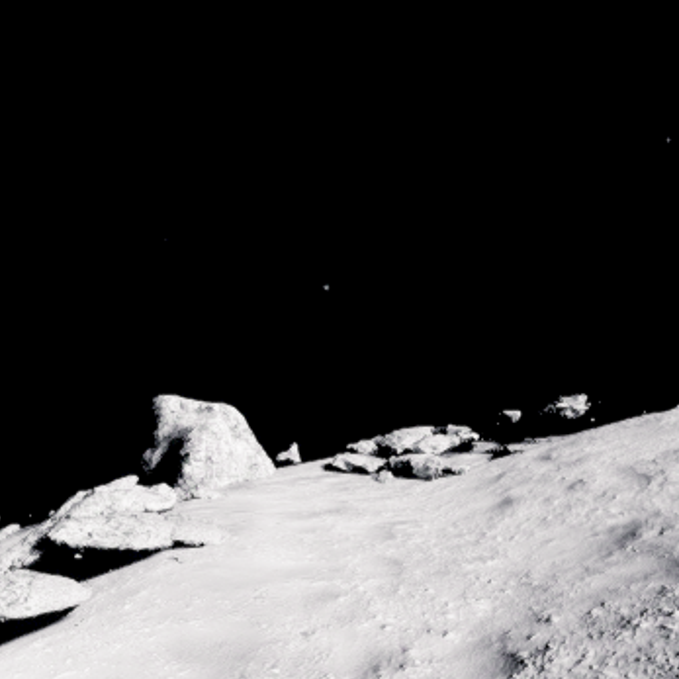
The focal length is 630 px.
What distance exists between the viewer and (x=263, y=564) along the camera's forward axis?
750cm

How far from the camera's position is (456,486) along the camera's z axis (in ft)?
39.2

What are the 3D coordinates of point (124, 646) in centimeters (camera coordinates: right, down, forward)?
(-187, 275, 546)

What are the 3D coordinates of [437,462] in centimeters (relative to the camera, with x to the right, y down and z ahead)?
(221, 286, 1366)

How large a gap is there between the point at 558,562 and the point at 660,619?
2505 millimetres

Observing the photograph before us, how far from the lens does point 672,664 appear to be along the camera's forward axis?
3837 millimetres

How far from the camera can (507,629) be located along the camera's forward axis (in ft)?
17.8

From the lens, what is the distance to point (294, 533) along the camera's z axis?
910 cm

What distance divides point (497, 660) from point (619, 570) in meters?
2.16

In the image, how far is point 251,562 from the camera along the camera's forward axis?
7589mm

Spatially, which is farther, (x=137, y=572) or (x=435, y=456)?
(x=435, y=456)

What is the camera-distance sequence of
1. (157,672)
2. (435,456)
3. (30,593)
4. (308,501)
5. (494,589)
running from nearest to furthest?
(157,672) < (30,593) < (494,589) < (308,501) < (435,456)

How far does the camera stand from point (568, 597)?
5.76 m

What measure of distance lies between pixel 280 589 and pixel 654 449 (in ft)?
25.0

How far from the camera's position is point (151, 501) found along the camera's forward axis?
419 inches

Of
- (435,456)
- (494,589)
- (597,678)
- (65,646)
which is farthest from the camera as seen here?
(435,456)

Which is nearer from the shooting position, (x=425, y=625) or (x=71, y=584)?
(x=425, y=625)

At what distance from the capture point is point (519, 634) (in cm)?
519

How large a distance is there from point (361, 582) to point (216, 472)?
7.67 m

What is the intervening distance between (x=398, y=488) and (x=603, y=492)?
4846mm

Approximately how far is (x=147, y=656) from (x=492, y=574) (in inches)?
150

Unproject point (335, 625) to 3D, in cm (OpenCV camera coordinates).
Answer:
(-2, 276, 579)
